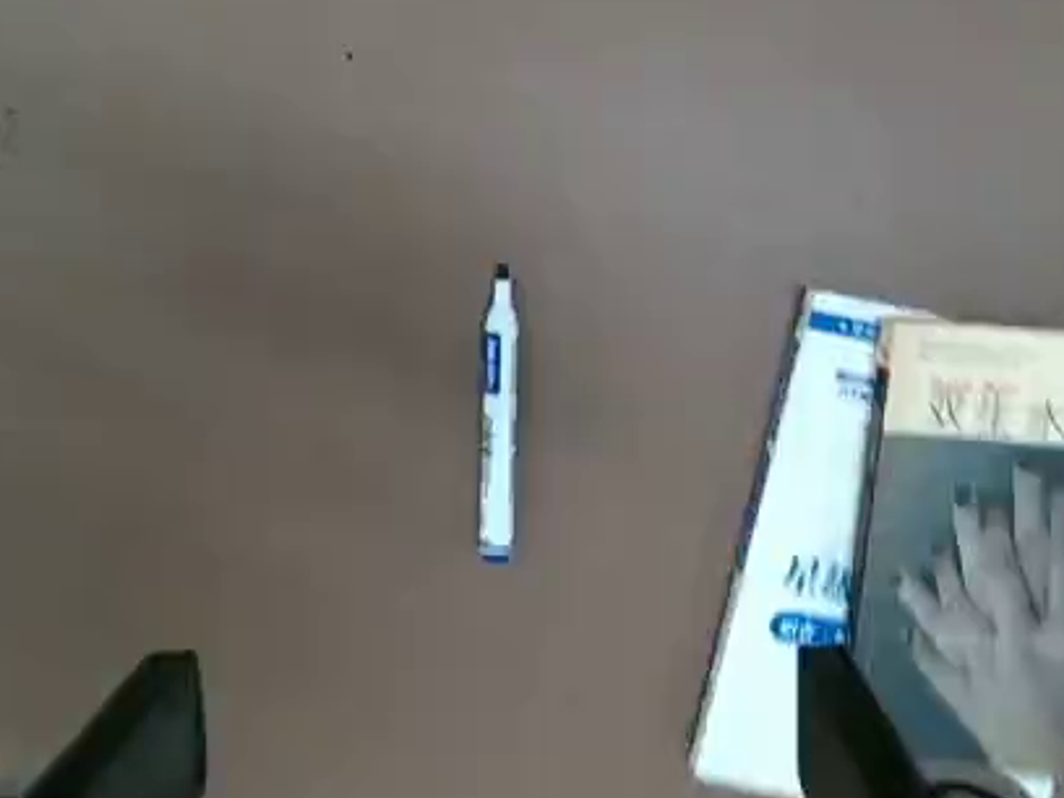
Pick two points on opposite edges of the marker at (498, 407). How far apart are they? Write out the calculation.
Actual size ≈ 13.7 cm
Opposite edges: (495, 562), (502, 264)
Size in the image = √((502 - 495)² + (562 - 264)²) = 298 px
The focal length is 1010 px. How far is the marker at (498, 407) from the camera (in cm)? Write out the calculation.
Depth = focal length × actual size / size in the image = 1010 × 13.7 / 298 = 46.4 cm
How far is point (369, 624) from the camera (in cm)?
47.9
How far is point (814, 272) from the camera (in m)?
0.463
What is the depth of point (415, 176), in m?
0.456
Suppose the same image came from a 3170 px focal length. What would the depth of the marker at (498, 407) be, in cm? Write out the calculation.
Depth = focal length × actual size / size in the image = 3170 × 13.7 / 298 = 145.7 cm
